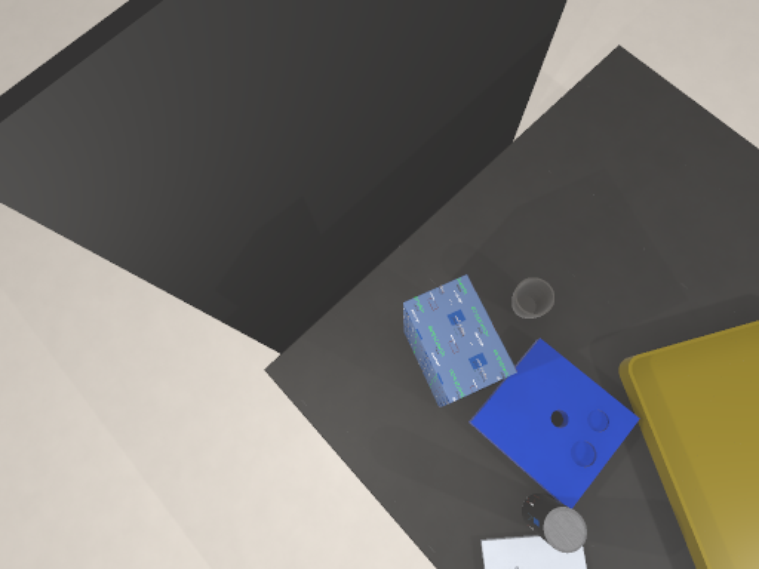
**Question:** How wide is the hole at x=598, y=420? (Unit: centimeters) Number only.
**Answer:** 3.2

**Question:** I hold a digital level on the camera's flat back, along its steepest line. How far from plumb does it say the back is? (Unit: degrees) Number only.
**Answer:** 75

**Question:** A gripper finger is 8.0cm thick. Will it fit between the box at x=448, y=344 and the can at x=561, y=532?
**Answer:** Yes

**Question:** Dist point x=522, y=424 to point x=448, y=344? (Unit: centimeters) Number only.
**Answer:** 24.0

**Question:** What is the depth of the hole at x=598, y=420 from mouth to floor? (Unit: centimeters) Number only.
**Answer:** 0.6

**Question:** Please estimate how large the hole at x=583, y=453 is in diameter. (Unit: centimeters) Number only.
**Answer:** 3.8

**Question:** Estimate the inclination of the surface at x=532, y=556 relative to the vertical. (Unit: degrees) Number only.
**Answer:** 90

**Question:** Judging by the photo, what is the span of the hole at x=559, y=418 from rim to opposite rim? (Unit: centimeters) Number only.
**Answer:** 2.6

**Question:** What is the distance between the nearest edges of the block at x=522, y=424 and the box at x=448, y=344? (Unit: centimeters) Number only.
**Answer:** 1.2

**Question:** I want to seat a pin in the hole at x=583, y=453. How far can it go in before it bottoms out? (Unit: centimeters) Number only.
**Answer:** 1.0

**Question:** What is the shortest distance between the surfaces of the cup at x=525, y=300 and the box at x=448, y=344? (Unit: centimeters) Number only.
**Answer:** 8.1

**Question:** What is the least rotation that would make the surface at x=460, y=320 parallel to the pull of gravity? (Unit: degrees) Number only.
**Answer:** 90

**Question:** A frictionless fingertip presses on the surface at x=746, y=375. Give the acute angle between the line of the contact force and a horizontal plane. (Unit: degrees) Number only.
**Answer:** 90

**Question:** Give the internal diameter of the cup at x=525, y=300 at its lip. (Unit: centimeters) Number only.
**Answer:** 5.4

